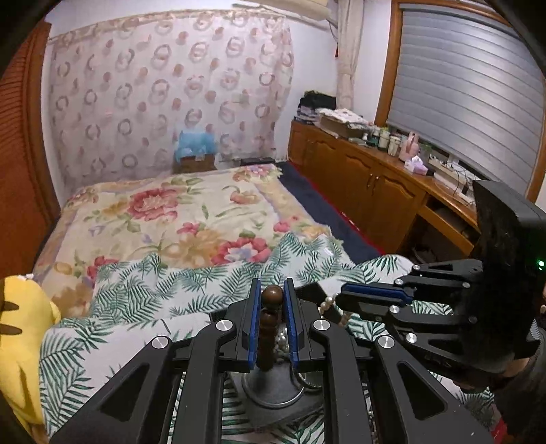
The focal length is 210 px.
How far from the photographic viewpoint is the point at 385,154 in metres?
1.36

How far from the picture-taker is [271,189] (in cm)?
113.9

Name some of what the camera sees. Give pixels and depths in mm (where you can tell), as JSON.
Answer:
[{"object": "dark brown wooden bead bracelet", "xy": [269, 324]}, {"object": "metal ring", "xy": [309, 378]}, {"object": "wooden cabinet", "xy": [368, 177], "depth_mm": 1329}, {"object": "floral bedspread", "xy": [177, 218], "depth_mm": 835}, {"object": "dark jewelry tray", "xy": [273, 406], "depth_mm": 159}, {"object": "yellow plush toy", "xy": [20, 327]}]

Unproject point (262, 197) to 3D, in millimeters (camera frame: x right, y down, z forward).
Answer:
(-51, -176, 1052)

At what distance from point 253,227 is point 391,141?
1322 mm

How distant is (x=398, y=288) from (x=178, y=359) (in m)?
0.15

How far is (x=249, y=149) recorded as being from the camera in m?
1.93

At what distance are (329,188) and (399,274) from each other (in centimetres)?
147.8

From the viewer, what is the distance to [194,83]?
135.4cm

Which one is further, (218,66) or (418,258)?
(218,66)

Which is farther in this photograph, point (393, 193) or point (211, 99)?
point (211, 99)

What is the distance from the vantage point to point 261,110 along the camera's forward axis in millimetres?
1736

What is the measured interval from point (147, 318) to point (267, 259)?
406 mm

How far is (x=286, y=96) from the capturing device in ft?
5.72

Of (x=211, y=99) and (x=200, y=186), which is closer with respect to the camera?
(x=200, y=186)

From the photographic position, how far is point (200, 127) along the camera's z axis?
64.62 inches

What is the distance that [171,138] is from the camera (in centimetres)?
156.4

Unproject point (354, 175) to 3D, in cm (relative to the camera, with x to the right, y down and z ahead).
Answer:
(60.3, -42.2, 144.3)
